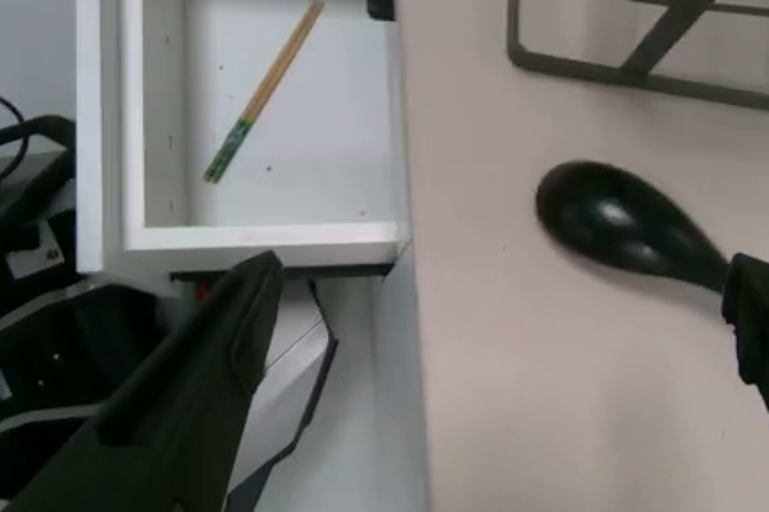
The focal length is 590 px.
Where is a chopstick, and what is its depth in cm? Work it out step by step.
Position in the image: (264, 88)
Edges: (209, 181), (319, 1)
Span in pixels = sqrt((319 - 209)^2 + (181 - 1)^2) = 211 px
Real span: about 22.0 cm
Depth = focal length * real span / span in pixels = 590 * 22.0 / 211 = 61.5 cm
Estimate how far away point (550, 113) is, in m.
0.209
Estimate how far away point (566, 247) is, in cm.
20.6
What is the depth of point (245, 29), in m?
0.614
